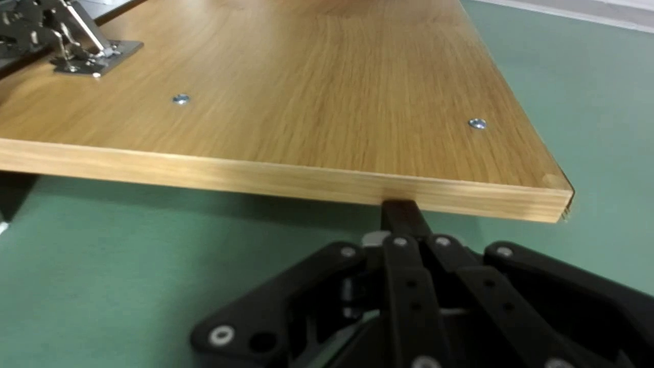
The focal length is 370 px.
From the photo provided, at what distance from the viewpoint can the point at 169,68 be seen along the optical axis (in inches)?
9.45

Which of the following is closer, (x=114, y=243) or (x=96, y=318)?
(x=96, y=318)

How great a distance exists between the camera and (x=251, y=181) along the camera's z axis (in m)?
0.175

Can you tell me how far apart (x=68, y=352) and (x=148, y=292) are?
0.120 ft

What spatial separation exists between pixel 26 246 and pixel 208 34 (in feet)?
0.613

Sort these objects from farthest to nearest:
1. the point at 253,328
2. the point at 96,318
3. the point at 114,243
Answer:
the point at 114,243 → the point at 96,318 → the point at 253,328

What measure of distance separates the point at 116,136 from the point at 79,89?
6.1cm

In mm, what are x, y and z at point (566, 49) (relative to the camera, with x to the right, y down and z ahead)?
(356, -205, 565)

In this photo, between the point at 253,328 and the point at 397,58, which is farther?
the point at 397,58

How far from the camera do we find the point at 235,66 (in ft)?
0.811

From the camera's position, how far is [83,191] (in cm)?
22.2

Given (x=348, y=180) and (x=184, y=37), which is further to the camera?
(x=184, y=37)

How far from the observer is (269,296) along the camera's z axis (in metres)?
0.099

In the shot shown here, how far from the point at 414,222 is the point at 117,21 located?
294mm

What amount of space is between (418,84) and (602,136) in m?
0.250

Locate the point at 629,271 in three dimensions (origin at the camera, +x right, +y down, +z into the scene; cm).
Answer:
(18.9, 5.4, 23.6)

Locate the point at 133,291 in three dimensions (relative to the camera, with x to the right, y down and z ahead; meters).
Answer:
(-0.094, 0.050, 0.178)

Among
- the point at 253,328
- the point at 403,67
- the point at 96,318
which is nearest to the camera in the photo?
the point at 253,328

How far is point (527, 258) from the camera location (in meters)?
0.116

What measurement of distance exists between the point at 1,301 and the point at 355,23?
0.298 m

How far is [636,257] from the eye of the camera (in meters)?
0.247

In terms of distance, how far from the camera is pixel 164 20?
0.307 m

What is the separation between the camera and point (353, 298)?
0.123 m
